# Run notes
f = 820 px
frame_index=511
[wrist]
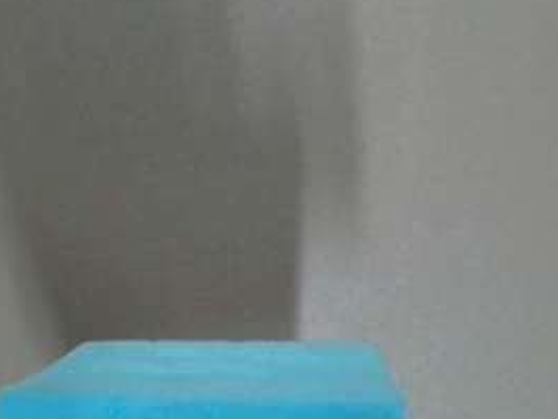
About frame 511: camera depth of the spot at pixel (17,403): 11.9 cm
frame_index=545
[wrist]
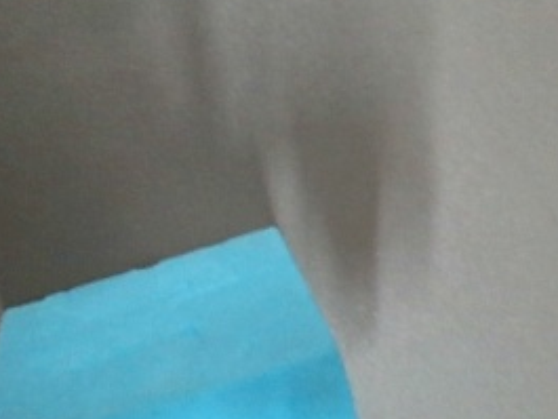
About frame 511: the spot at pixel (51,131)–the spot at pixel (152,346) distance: 7.5 cm
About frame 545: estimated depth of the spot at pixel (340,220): 18.2 cm
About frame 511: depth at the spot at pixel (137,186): 21.9 cm
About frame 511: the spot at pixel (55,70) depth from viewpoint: 21.2 cm
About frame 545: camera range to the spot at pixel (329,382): 12.1 cm
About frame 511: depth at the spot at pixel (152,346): 17.0 cm
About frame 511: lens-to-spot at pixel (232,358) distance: 15.5 cm
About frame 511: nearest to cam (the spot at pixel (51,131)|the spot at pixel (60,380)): the spot at pixel (60,380)
